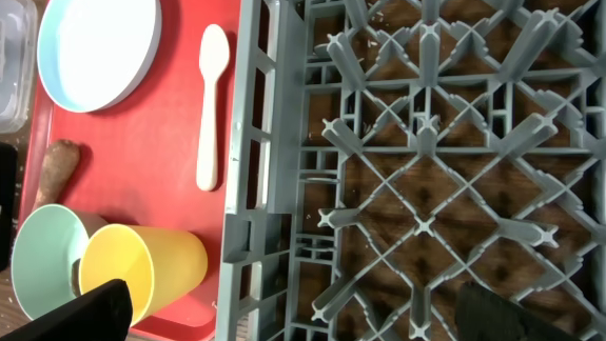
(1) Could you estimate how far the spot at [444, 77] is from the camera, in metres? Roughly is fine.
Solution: About 0.26 metres from the camera.
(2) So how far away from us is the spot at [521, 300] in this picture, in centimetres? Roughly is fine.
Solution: Looks like 23 centimetres.
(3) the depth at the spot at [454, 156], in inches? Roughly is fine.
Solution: I'd estimate 10 inches.
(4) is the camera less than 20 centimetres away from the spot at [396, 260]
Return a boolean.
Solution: False
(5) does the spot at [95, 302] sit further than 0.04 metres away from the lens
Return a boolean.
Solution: True
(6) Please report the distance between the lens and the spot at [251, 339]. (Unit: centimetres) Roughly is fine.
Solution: Depth: 24 centimetres.
